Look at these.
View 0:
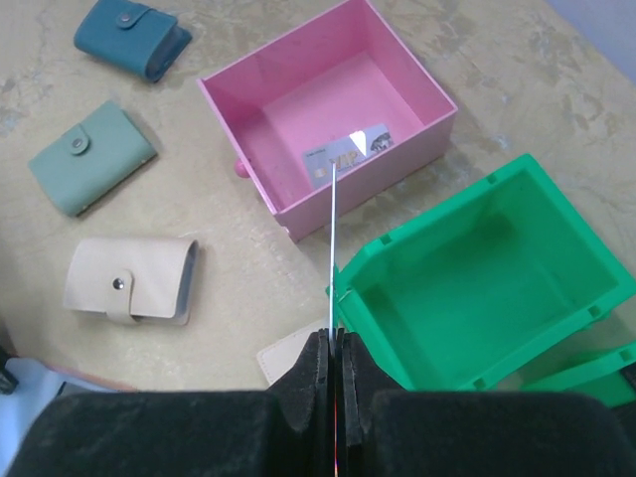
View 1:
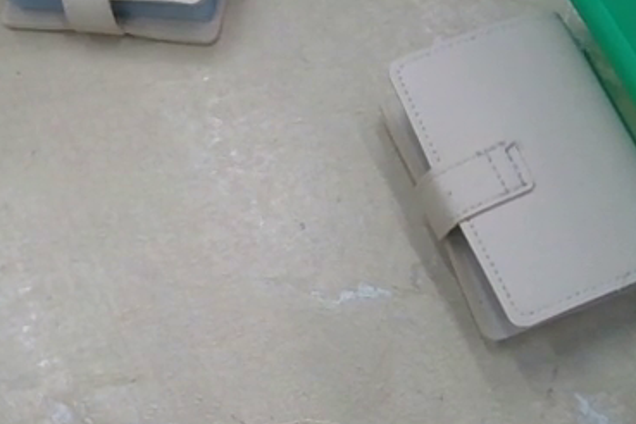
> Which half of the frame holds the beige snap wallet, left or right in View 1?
Right
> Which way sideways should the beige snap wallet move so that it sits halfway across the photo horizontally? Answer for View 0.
Right
